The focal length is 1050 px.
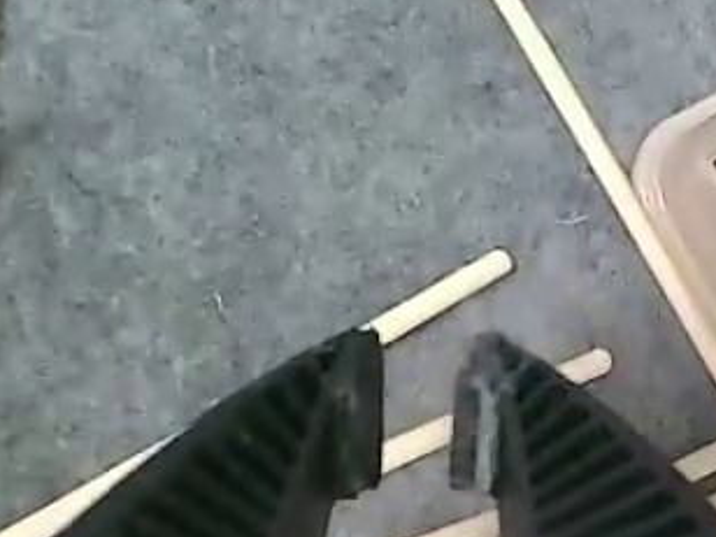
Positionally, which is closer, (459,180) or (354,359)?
(354,359)

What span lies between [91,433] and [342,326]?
0.051m

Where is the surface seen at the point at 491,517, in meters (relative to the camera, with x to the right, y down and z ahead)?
(0.027, 0.050, 0.215)

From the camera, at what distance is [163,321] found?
212mm

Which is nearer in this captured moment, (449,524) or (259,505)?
(259,505)

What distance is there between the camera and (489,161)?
229 millimetres

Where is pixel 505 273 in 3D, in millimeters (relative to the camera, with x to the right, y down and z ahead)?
(32, 1, 226)

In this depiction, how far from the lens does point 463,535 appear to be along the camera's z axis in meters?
0.214

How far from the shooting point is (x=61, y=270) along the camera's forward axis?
210mm

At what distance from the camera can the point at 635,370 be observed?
0.750 ft

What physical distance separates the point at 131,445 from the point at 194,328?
0.024m

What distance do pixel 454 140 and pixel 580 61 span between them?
0.037 m

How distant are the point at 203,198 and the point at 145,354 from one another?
0.033 metres

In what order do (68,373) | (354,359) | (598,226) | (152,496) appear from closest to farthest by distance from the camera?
1. (152,496)
2. (354,359)
3. (68,373)
4. (598,226)

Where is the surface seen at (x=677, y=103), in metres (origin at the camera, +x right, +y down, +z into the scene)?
(0.075, -0.039, 0.239)

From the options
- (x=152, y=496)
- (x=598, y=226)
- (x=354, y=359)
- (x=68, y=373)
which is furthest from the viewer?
(x=598, y=226)

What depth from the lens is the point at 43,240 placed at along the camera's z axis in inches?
8.27

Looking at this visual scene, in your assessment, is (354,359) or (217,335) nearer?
(354,359)

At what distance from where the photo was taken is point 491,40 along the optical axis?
233mm

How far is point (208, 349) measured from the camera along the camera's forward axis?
21.3 cm

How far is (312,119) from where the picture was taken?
22.3 cm

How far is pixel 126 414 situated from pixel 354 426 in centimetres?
9.5

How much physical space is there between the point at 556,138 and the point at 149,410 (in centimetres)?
10.4
